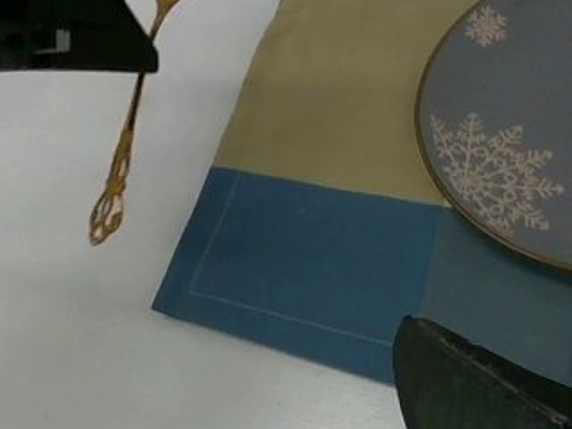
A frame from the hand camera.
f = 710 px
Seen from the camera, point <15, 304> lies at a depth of 48 centimeters.
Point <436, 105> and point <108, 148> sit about 24 centimeters from each other.
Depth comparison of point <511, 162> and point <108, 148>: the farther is point <108, 148>.
